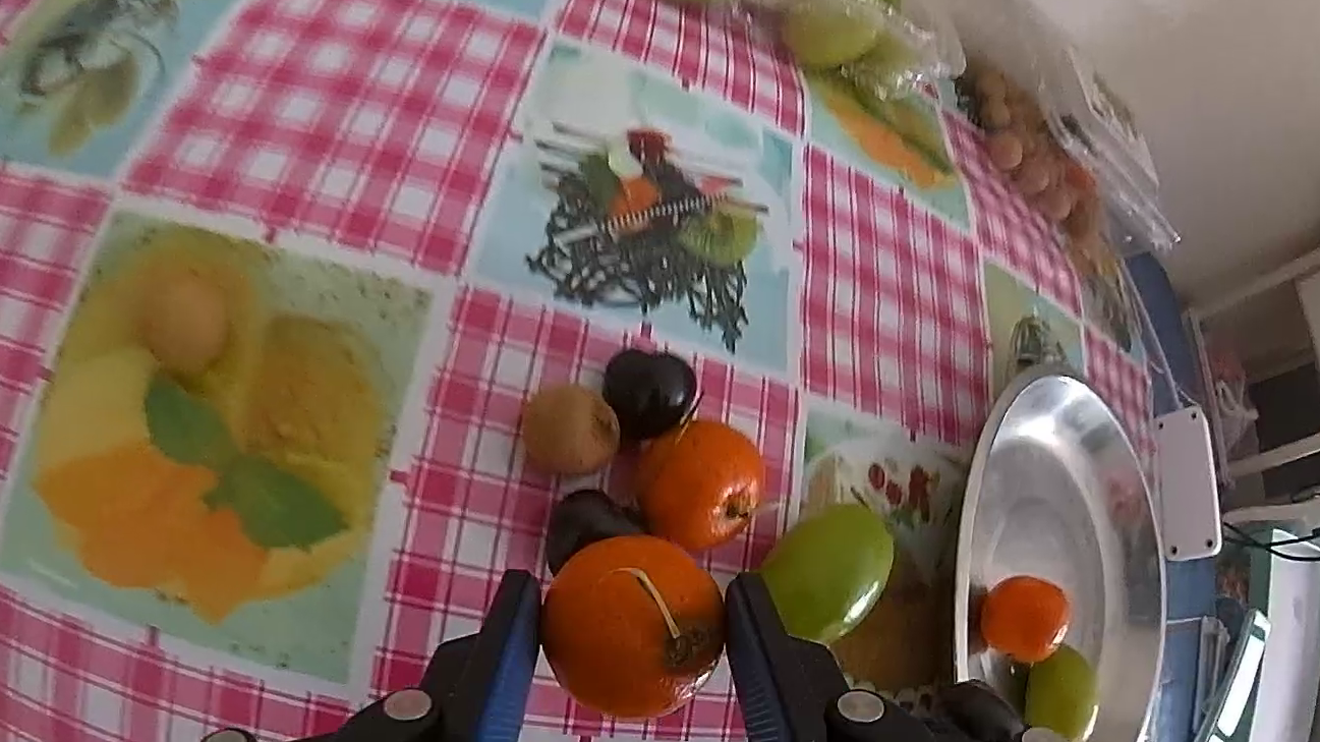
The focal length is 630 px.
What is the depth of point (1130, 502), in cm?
28.4
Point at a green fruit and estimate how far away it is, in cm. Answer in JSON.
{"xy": [826, 571], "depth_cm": 17.2}
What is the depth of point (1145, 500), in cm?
27.8
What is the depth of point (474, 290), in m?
0.185
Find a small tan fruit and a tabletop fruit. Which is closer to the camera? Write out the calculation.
Small tan fruit: pixel (572, 434), depth ≈ 16.1 cm
Tabletop fruit: pixel (628, 613), depth ≈ 10.7 cm
Depths: 10.7 < 16.1
Closer: tabletop fruit
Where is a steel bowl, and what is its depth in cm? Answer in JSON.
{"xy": [1058, 503], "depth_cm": 28.0}
